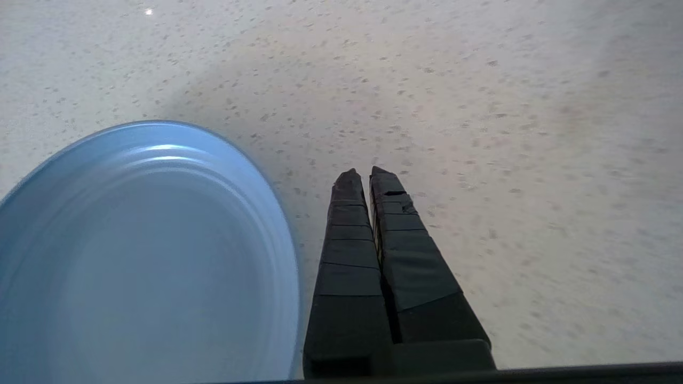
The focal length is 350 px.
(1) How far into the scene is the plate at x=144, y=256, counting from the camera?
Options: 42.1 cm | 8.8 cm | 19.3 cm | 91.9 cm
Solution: 19.3 cm
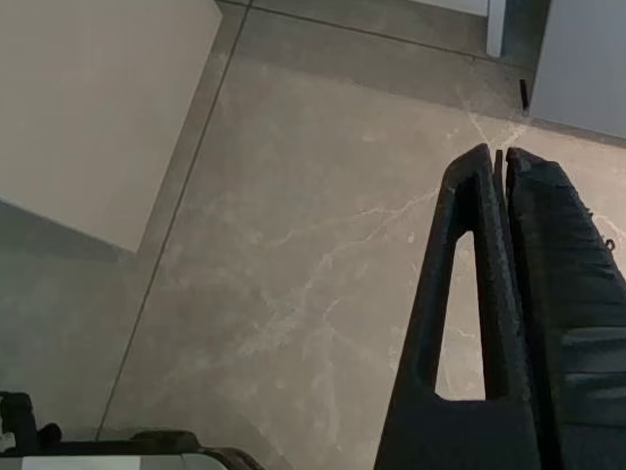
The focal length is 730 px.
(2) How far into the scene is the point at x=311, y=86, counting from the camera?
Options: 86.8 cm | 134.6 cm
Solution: 86.8 cm
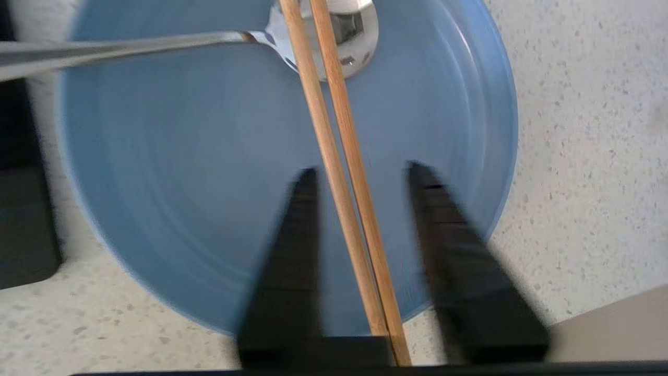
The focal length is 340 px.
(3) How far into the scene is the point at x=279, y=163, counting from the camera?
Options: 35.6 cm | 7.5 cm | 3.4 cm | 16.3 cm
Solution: 16.3 cm
